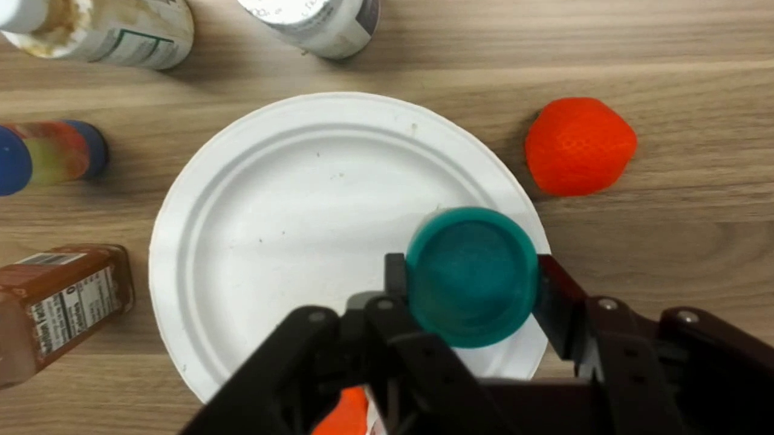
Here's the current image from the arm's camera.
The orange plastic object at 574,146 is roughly 4 cm across.
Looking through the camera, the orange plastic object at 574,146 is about 19 cm away.
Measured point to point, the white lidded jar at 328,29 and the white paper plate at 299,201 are 11 cm apart.
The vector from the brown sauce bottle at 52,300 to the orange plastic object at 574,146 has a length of 25 cm.
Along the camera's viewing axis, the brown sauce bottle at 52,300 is 21 cm out.
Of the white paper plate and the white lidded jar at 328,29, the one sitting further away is the white paper plate.
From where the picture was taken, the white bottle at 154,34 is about 20 cm away.
